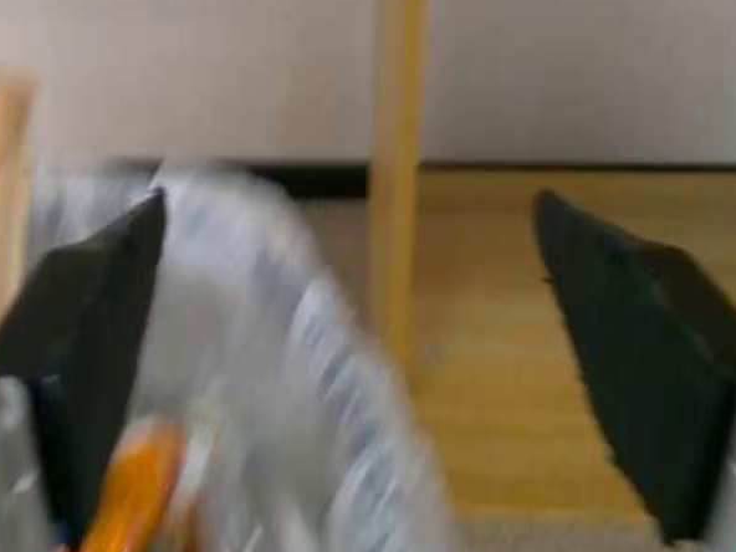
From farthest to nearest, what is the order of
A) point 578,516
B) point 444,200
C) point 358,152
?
point 358,152 > point 444,200 > point 578,516

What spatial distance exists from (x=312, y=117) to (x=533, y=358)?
50.1cm

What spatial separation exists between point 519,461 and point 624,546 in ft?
0.38

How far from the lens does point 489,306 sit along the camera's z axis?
2.057 ft

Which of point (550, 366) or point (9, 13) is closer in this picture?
point (550, 366)

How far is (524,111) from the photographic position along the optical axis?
94.8 cm

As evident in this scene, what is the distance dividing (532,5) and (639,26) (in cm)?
16.1

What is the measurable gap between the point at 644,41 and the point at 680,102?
102 millimetres

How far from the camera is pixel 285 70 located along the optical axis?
36.08 inches

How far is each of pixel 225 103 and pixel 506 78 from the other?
1.432ft

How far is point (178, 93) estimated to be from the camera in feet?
3.03

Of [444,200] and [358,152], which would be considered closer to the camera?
[444,200]

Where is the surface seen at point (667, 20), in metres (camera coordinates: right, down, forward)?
(0.434, -0.281, 0.902)

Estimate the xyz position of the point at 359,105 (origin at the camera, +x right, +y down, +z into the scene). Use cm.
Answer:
(-1.3, -20.4, 94.4)

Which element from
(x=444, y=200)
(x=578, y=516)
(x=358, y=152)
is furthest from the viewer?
(x=358, y=152)

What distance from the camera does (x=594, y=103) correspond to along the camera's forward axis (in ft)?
3.12

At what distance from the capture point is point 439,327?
0.60m

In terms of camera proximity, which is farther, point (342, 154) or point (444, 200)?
point (342, 154)

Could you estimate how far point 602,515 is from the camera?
0.59m

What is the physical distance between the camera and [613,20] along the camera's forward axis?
0.90m

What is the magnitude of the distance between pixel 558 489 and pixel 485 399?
9.7 centimetres

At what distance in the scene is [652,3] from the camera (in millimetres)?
891

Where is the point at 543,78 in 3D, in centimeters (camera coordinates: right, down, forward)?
(26.5, -22.6, 92.9)
